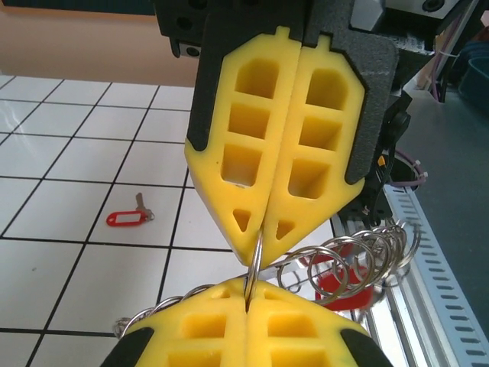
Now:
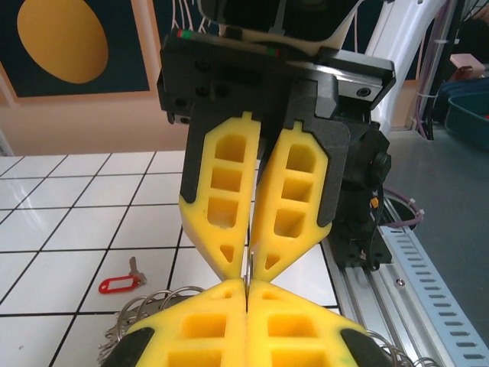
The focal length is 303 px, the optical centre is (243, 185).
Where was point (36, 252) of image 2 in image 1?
[39, 180]
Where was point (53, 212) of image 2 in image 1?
[53, 140]
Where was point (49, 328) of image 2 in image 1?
[60, 253]
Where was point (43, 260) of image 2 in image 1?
[47, 188]
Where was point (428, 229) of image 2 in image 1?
[428, 192]
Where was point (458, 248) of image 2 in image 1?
[453, 212]
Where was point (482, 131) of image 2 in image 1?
out of view
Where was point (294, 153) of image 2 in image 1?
moved
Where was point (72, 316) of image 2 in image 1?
[81, 245]
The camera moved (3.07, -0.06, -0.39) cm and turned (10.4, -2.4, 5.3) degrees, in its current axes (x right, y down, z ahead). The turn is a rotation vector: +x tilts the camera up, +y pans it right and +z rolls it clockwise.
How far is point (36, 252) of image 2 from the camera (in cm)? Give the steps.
Same point in image 1: (39, 180)
Lens distortion: small
Corrected for the turn = (39, 180) rotated by (-10.4, 2.4, -5.3) degrees = (56, 253)
Parallax in x = 56 - 36 = 20 px
Pixels from centre = 56 - 243 = -187 px
Depth = (focal length * move right - pixels from centre * move ahead) / parallax = (303 * 3.07 - (-187) * (-0.39)) / 20 = (930.21 - 72.93) / 20 = 857.28 / 20 = 42.9 cm
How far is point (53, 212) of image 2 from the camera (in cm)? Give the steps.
Same point in image 1: (53, 140)
Lens distortion: small
Corrected for the turn = (53, 140) rotated by (-10.4, 2.4, -5.3) degrees = (70, 212)
Parallax in x = 70 - 53 = 17 px
Pixels from centre = 70 - 243 = -173 px
Depth = (focal length * move right - pixels from centre * move ahead) / parallax = (303 * 3.07 - (-173) * (-0.39)) / 17 = (930.21 - 67.47) / 17 = 862.74 / 17 = 50.7 cm
